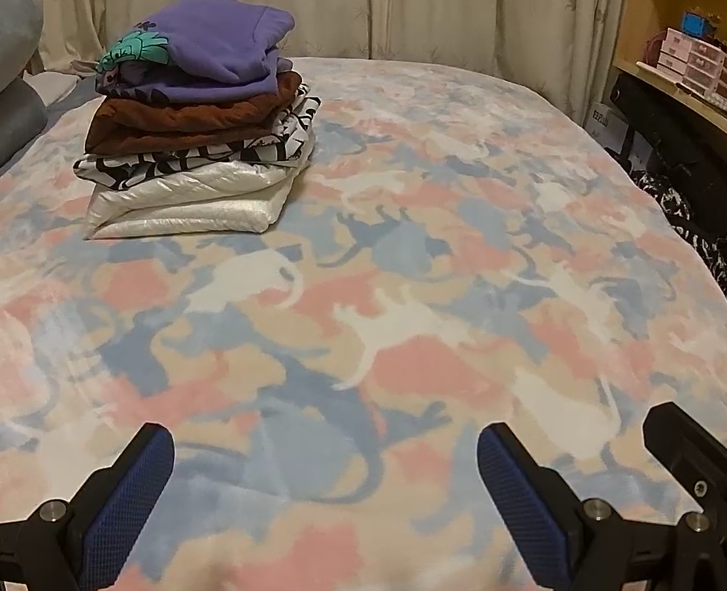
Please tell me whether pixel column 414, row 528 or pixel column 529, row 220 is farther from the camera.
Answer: Pixel column 529, row 220 is more distant.
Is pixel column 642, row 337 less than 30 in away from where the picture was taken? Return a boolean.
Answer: true
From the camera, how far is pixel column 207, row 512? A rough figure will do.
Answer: Its depth is about 9 in.
